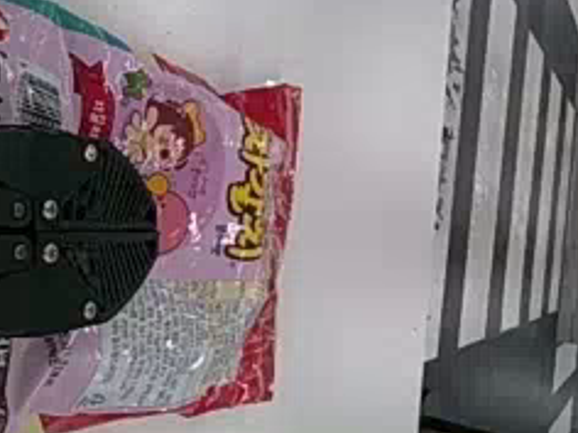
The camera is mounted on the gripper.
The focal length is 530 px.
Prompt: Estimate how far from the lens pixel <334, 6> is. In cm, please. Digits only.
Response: 39.2

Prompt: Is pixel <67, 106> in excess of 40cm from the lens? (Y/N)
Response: N

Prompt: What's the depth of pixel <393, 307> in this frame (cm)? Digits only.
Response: 49.9

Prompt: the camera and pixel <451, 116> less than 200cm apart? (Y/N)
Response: N

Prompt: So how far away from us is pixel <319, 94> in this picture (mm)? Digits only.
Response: 383

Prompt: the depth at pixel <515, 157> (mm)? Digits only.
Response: 3758

